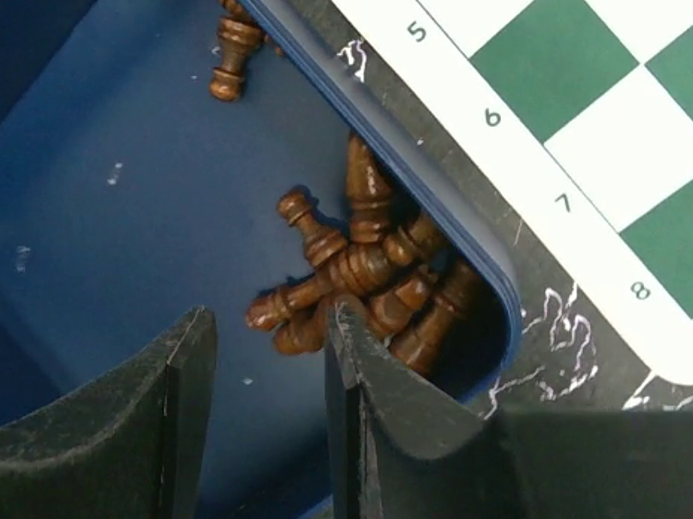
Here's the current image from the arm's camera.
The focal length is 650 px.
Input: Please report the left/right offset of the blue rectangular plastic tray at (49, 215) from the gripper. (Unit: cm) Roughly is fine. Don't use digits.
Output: left by nine centimetres
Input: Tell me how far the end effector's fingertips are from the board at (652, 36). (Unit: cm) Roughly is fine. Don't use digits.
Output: fifteen centimetres
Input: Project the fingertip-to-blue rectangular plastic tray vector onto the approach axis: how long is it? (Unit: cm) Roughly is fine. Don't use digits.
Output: ten centimetres
